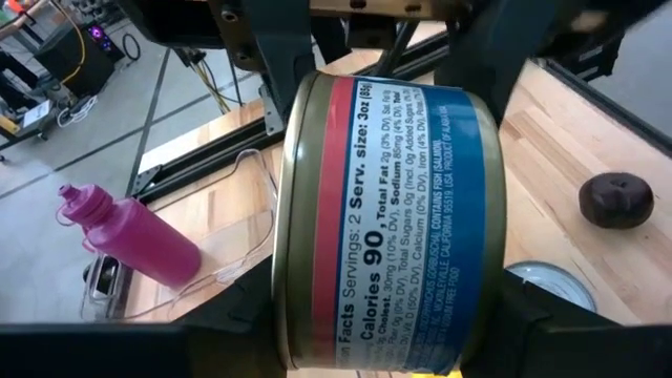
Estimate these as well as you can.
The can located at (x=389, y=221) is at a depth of 6.4cm.
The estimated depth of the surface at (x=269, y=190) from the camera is 55.7cm.
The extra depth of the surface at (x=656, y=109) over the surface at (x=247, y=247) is 75.6cm.
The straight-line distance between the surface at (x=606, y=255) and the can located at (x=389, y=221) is 36.9cm.
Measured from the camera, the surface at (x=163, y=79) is 345.5cm away.
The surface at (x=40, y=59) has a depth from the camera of 346.5cm.
